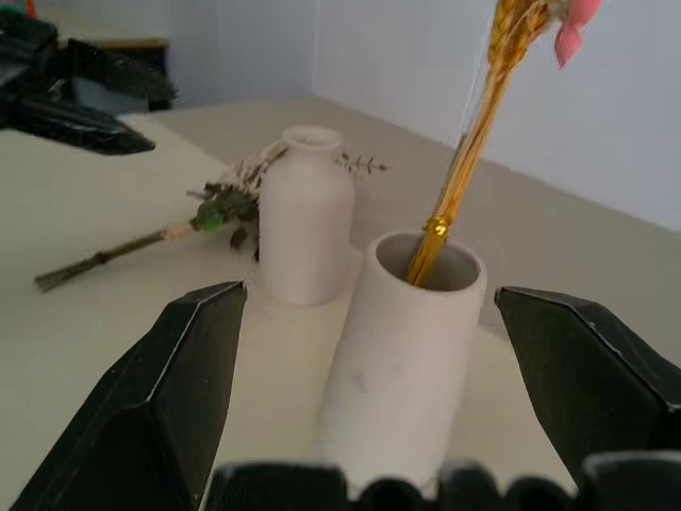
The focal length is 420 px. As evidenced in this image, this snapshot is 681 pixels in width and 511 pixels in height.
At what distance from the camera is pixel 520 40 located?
0.555ft

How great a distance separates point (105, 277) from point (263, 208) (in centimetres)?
17.0

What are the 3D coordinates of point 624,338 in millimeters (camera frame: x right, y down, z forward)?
(48, 14, 69)

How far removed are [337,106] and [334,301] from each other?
2.257 ft

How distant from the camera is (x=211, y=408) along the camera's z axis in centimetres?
7.7

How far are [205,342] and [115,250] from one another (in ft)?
1.181

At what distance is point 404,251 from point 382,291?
40mm

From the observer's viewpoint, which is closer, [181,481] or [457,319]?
[181,481]

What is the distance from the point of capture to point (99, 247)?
41.6 centimetres

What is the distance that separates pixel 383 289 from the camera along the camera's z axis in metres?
0.184

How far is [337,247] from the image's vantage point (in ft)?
1.156

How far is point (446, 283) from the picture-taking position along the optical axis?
21.3cm

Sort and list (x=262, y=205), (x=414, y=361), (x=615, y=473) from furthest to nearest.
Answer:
(x=262, y=205) → (x=414, y=361) → (x=615, y=473)

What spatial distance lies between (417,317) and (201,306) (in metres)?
0.119

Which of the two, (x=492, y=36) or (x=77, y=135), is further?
(x=77, y=135)

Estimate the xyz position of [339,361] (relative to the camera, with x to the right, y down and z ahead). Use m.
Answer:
(0.002, 0.056, 0.220)

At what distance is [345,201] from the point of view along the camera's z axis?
0.338 meters

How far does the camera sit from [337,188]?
32.8 cm

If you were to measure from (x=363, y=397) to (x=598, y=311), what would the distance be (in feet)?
0.490

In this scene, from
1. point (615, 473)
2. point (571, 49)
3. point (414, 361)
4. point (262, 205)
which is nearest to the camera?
point (615, 473)

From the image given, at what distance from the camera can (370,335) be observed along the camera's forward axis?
193mm

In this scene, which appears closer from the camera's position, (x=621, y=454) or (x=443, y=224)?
(x=621, y=454)

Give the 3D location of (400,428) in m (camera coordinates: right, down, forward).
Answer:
(0.033, 0.087, 0.209)
